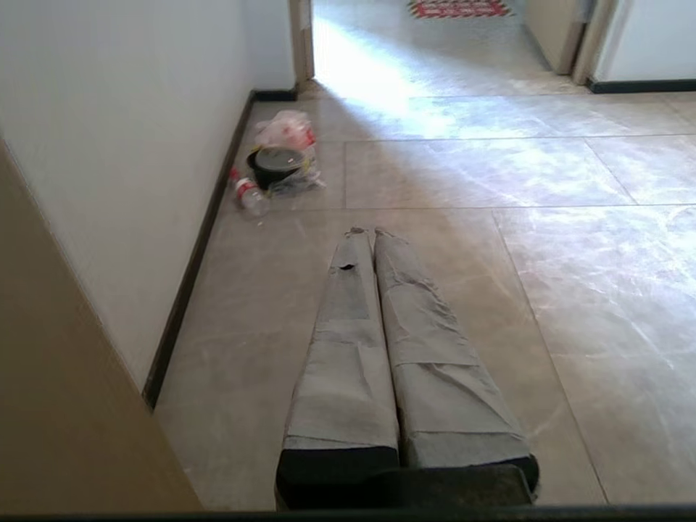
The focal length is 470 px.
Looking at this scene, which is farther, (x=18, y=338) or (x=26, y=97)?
(x=26, y=97)

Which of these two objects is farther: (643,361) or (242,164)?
(242,164)

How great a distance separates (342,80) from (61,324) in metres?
1.948

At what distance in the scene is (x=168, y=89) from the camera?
98.6 centimetres

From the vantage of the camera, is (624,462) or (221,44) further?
(221,44)

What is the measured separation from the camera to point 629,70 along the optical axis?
1.856m

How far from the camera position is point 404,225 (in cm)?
126.9

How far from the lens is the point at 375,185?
142.3 cm

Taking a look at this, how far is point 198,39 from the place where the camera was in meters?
1.197

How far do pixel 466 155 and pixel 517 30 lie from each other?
147.9 centimetres

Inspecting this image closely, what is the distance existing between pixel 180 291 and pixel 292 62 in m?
1.176

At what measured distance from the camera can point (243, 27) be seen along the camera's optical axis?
1718mm

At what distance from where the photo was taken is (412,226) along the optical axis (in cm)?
126.3

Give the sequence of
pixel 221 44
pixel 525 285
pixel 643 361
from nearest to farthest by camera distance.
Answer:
1. pixel 643 361
2. pixel 525 285
3. pixel 221 44

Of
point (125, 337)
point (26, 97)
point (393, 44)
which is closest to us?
point (26, 97)

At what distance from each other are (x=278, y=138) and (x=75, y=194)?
90.8cm

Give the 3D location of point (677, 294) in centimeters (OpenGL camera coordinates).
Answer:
(72.7, -7.5, -106.5)

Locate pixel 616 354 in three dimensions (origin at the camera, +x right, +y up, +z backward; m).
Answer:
(0.526, -0.183, -0.941)

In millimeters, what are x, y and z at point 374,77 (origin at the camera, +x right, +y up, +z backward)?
(115, 804, -2089)

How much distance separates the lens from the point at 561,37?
2.020 meters

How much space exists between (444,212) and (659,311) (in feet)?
1.787

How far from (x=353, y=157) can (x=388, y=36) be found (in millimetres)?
1345

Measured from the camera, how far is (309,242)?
4.003 ft
